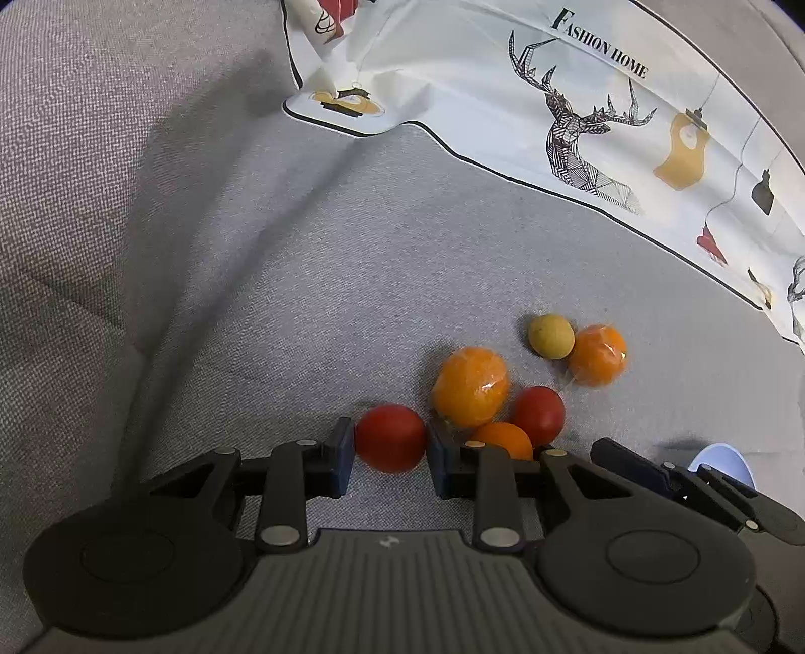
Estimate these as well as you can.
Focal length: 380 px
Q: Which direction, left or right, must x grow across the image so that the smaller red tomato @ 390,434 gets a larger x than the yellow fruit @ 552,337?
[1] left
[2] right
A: 1
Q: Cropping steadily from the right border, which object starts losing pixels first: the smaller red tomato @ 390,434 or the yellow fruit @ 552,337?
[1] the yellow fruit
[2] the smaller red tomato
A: 1
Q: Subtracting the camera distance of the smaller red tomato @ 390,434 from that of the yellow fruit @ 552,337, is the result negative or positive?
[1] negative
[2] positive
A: 2
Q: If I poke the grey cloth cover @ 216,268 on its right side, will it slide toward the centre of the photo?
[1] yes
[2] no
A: 2
